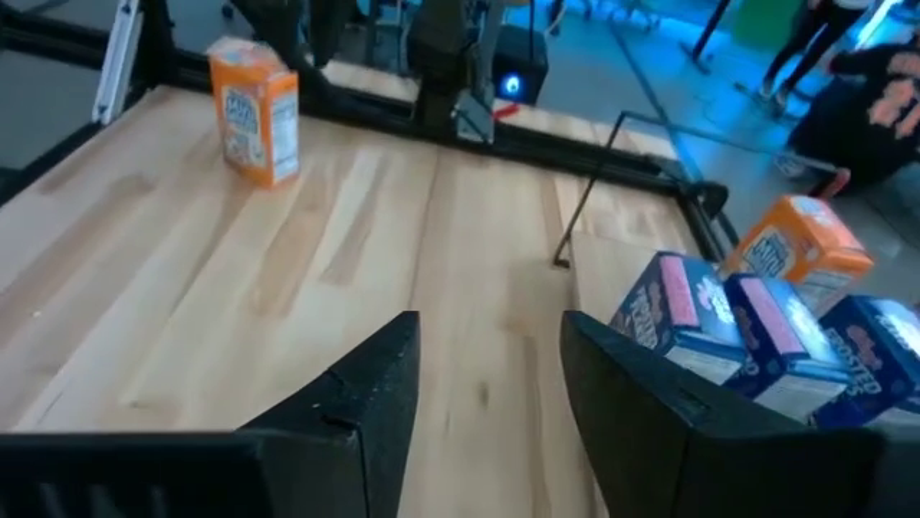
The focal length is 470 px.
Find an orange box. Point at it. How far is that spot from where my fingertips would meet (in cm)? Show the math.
Where the fingertips would meet: pixel (503, 336), depth ~ 10.9 cm
Orange box: pixel (253, 81), depth ~ 43.6 cm
Ahead = object depth - fingertip depth = 43.6 - 10.9 = 32.7 cm
Right of the fingertips ~ -20.2 cm
Down from the fingertips ~ -18.2 cm
Distance = sqrt(ahead**2 + right**2 + down**2) = sqrt(32.7**2 + (-20.2)**2 + (-18.2)**2) = 42.5 cm
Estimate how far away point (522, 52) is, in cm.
187.0
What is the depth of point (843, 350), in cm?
29.5
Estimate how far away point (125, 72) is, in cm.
55.7
